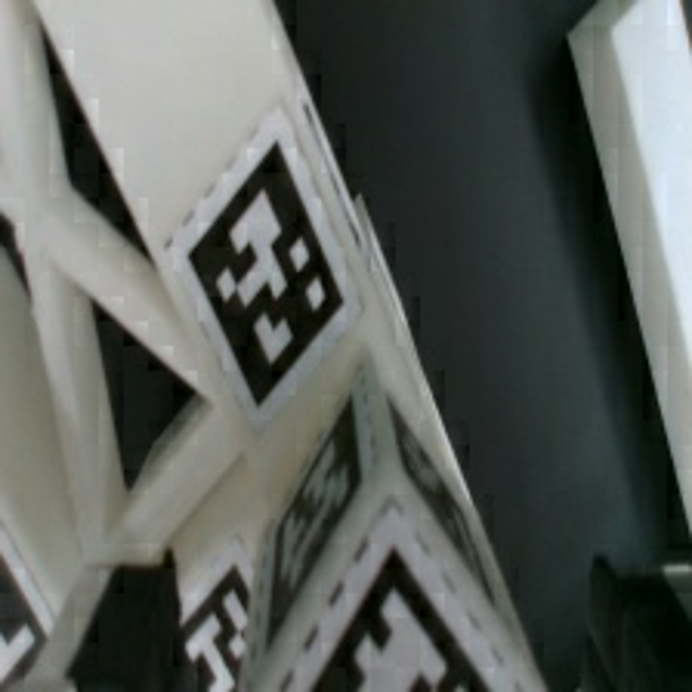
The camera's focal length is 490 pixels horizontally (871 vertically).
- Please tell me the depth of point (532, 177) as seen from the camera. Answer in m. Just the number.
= 0.188
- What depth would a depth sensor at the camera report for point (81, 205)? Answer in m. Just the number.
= 0.107
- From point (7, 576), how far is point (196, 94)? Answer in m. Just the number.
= 0.069
